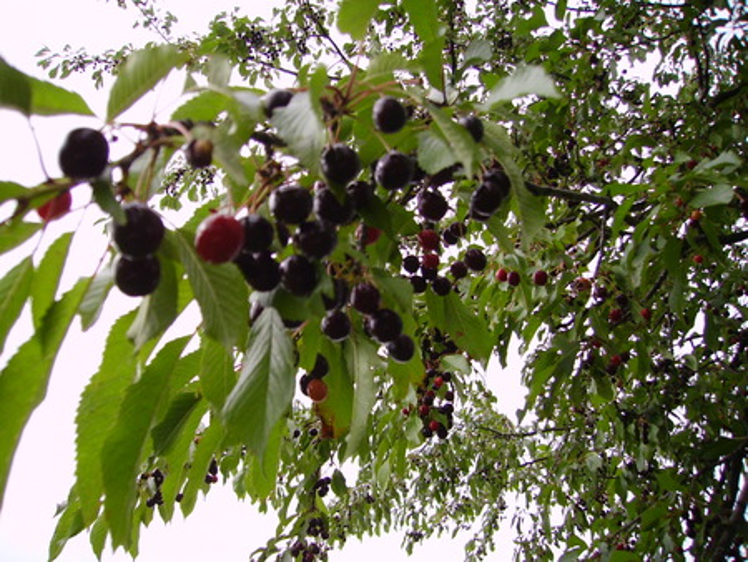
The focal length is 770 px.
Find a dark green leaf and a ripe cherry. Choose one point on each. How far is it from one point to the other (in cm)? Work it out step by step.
Dark green leaf: at (133, 441), depth ≈ 25.8 cm
Ripe cherry: at (138, 230), depth ≈ 22.7 cm
Gap in the image plane ≈ 6.9 cm
Depth gap = 25.8 − 22.7 = 3.1 cm
Distance = √(gap in the image plane² + depth gap²) = √(6.9² + 3.1²) = 7.6 cm
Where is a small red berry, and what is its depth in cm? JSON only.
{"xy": [220, 238], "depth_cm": 23.7}
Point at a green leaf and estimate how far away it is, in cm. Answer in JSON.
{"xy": [102, 413], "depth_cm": 27.0}
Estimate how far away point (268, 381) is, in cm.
25.6
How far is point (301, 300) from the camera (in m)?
0.263
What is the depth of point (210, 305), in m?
0.245
